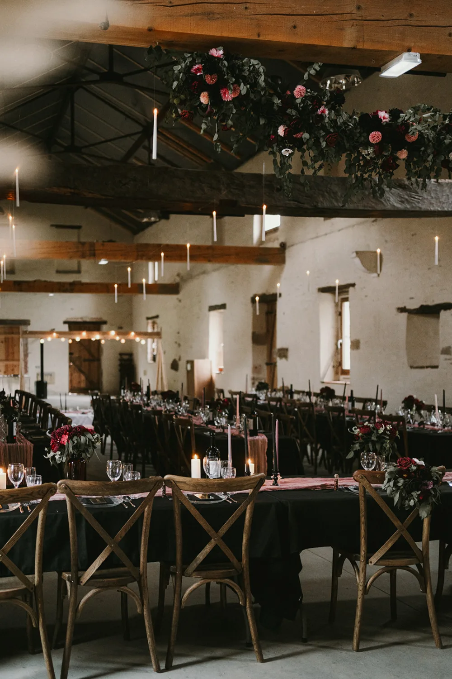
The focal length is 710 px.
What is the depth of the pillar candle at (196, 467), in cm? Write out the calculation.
Opposite edges: (196, 454), (195, 478)
True size: about 14.7 cm
Apparent size = sqrt((196 - 195)^2 + (478 - 454)^2) = 24 px
Distance = focal length * true size / apparent size = 710 * 14.7 / 24 = 434.9 cm
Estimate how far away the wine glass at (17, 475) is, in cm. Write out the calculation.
Opposite edges: (16, 462), (16, 488)
True size: about 13.9 cm
Apparent size = 488 - 462 = 26 px
Distance = focal length * true size / apparent size = 710 * 13.9 / 26 = 379.6 cm
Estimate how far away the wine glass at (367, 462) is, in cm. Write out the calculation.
Opposite edges: (368, 451), (368, 471)
True size: about 11.7 cm
Apparent size = 471 - 451 = 20 px
Distance = focal length * true size / apparent size = 710 * 11.7 / 20 = 415.4 cm
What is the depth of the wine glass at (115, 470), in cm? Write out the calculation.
Opposite edges: (114, 459), (114, 481)
True size: about 11.9 cm
Apparent size = 481 - 459 = 22 px
Distance = focal length * true size / apparent size = 710 * 11.9 / 22 = 384.0 cm
